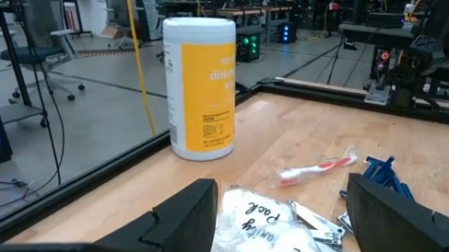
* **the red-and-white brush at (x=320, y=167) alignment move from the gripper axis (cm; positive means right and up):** 9.5, -16.1
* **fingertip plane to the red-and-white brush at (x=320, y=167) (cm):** 33.1
